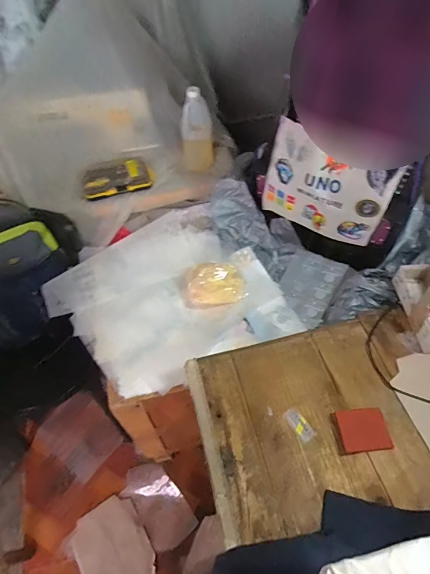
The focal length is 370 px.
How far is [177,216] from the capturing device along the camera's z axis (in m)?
1.106

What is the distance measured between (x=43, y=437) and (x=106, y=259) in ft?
2.588

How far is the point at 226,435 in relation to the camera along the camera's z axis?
0.715 meters

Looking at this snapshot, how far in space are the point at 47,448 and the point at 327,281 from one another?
116.4cm

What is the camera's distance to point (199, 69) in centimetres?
118.9

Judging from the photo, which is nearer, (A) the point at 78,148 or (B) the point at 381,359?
(B) the point at 381,359

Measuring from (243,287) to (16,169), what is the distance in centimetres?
67.6

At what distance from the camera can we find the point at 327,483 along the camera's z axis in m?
0.657

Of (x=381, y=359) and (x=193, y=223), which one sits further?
(x=193, y=223)

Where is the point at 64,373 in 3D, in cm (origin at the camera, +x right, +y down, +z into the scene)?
(-45.5, 26.1, 110.8)

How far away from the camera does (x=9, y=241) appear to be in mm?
905

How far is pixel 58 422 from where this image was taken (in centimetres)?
139.2

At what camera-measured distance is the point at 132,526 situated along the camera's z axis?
4.031 ft

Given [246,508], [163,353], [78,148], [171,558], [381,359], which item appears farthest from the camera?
[171,558]

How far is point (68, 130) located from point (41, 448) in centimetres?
110.0

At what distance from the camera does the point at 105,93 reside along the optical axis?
3.300 ft

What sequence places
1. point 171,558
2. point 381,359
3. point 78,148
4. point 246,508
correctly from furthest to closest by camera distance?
point 171,558 > point 78,148 > point 381,359 > point 246,508

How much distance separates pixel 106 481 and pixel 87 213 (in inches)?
36.79

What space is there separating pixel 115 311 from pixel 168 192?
39.3cm

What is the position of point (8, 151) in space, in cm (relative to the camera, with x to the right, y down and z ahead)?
(-53.4, -35.0, 94.5)

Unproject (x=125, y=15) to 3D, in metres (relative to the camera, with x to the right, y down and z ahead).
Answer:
(-0.235, -0.712, 0.963)

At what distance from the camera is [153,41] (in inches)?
39.47

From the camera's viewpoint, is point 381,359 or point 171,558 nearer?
point 381,359
